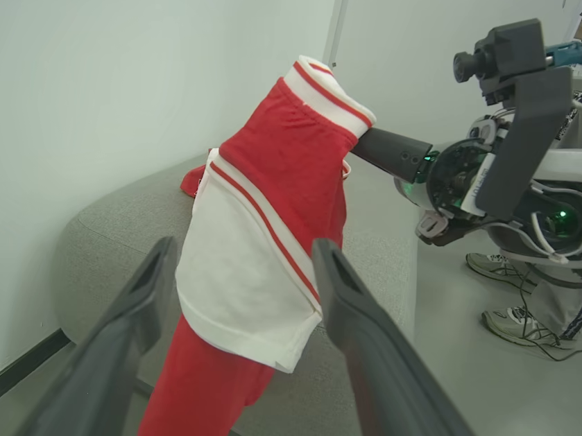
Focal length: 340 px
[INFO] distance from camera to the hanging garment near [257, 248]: 21.0 cm
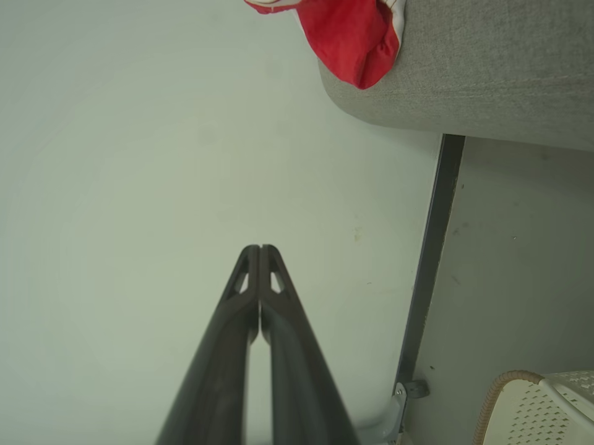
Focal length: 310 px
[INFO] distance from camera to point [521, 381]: 40.0 cm
